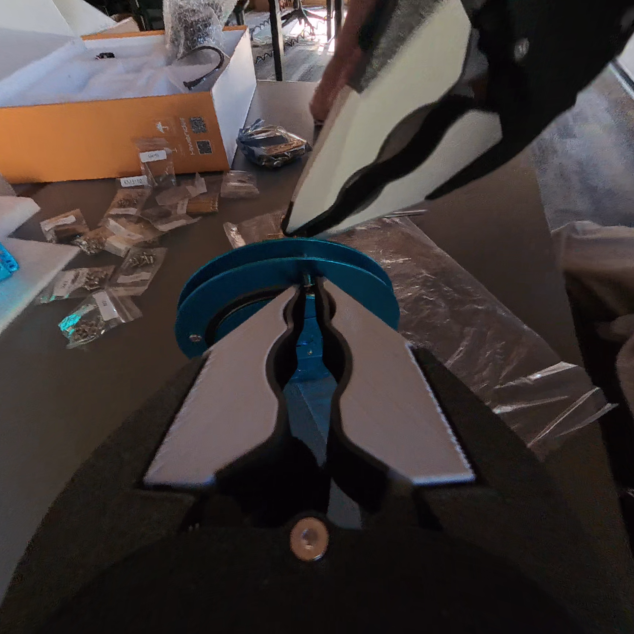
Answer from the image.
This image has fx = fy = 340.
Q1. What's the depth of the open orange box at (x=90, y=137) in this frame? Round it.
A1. 39 centimetres.

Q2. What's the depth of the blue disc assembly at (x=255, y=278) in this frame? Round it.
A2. 15 centimetres.

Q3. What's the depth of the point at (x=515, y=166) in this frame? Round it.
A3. 41 centimetres.

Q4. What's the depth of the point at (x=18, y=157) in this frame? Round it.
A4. 41 centimetres.

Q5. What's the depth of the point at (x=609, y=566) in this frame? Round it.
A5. 17 centimetres.

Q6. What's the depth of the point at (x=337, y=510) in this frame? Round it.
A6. 19 centimetres.

